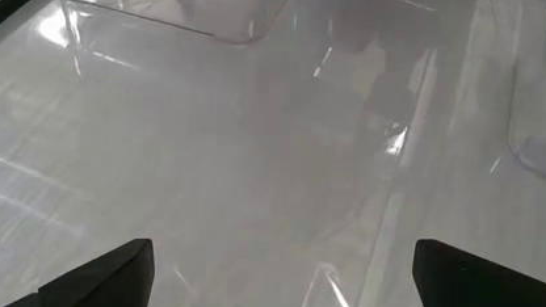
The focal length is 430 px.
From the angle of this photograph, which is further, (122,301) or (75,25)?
(75,25)

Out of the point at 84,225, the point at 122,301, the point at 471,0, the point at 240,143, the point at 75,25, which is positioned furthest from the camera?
the point at 471,0

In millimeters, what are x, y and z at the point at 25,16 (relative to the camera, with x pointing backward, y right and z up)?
(-417, -246, 136)

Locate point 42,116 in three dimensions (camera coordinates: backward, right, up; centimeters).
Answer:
(-33.6, -18.7, 3.0)

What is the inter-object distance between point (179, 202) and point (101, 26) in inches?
8.73

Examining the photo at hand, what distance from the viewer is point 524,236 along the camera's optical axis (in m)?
0.29

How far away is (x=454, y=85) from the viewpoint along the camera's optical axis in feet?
1.24

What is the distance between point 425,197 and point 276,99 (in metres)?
0.14

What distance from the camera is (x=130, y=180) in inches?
11.83

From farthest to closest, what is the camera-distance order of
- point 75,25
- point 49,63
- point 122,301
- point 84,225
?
1. point 75,25
2. point 49,63
3. point 84,225
4. point 122,301

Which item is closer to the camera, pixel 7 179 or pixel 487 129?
pixel 7 179

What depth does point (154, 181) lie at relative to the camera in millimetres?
302

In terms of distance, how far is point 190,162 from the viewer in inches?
12.34

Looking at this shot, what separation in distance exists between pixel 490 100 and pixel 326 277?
0.719ft

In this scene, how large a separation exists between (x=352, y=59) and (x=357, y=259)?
197 millimetres

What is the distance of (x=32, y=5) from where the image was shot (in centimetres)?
42.9

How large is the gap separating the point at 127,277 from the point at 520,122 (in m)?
0.36

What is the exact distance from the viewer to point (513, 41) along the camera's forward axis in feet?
1.39

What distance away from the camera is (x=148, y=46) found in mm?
395

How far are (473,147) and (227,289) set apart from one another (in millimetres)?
217

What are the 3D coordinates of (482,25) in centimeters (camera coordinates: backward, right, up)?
(-43.6, 20.4, 12.5)

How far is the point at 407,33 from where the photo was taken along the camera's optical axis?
1.387 feet

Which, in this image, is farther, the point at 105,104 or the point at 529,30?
the point at 529,30
